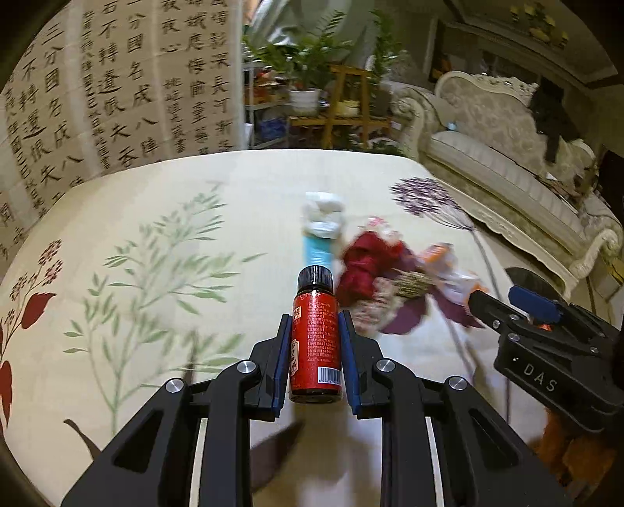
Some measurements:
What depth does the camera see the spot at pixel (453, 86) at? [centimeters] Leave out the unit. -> 135.1
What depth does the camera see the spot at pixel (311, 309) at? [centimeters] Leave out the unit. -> 11.0
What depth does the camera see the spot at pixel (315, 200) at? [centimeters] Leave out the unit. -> 20.7
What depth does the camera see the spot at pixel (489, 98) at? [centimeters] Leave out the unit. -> 117.8
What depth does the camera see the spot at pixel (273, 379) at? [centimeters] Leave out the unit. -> 7.5
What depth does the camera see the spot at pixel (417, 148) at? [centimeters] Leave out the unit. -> 133.2
